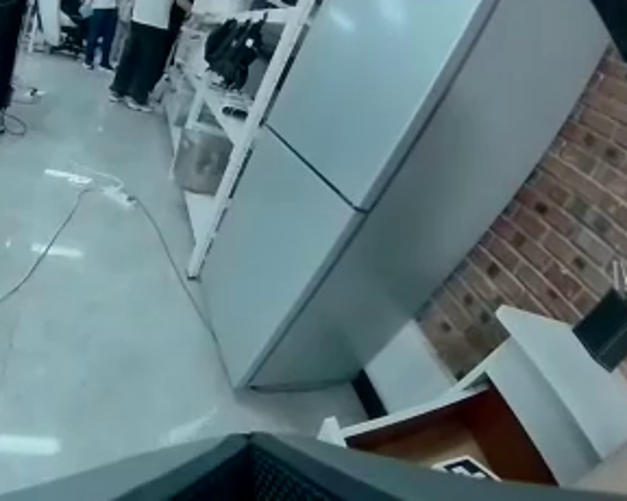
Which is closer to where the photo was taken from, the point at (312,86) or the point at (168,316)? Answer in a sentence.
Between the point at (312,86) and the point at (168,316), the one that comes first in depth is the point at (312,86).
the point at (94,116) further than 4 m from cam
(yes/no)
No
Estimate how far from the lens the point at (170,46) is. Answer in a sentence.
In this image, the depth of the point at (170,46) is roughly 2.664 m.
